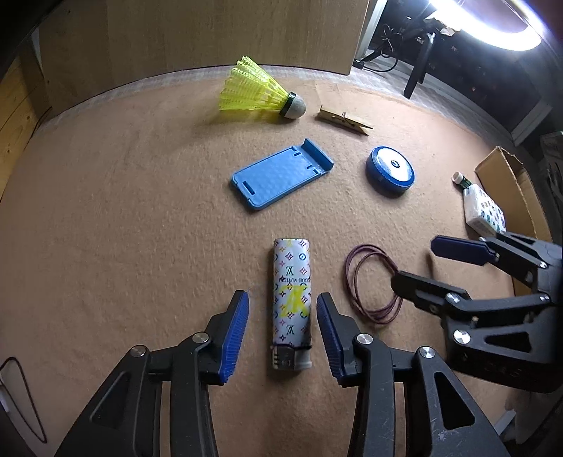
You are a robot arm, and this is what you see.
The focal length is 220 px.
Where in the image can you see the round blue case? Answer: (391, 169)
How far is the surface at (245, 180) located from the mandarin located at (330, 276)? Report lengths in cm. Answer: Not in frame.
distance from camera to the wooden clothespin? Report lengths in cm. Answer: 19.8 centimetres.
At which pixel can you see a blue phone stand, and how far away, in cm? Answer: (282, 174), 16.2 centimetres
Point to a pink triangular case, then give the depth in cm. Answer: Not found.
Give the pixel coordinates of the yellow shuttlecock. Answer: (253, 91)
